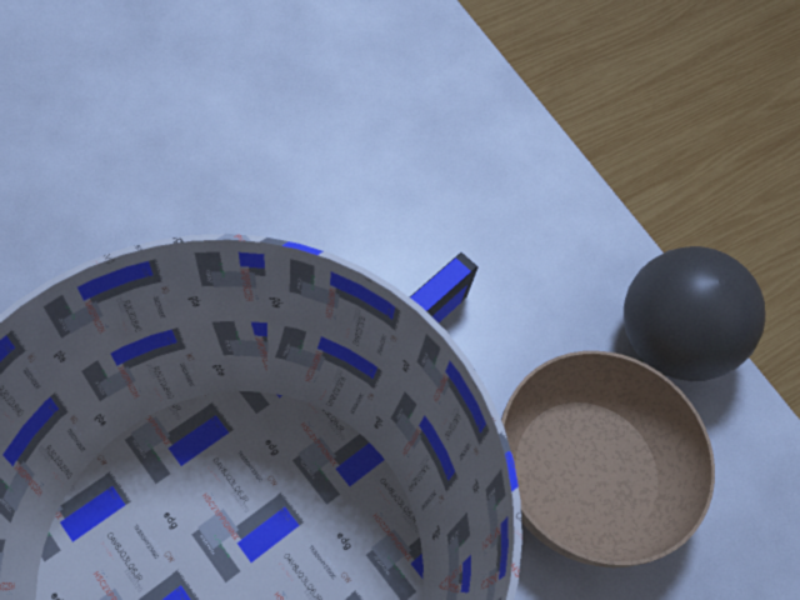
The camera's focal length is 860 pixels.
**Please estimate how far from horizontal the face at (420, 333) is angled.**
90 deg

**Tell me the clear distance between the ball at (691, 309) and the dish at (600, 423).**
0.3 in

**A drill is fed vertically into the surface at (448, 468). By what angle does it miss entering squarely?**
82 deg

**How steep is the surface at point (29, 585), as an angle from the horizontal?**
73 deg

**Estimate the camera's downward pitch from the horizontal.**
62 deg

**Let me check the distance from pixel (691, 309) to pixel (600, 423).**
2.9 in

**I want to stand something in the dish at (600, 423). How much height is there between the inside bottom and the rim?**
1.2 in

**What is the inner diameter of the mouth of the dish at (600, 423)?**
3.8 in

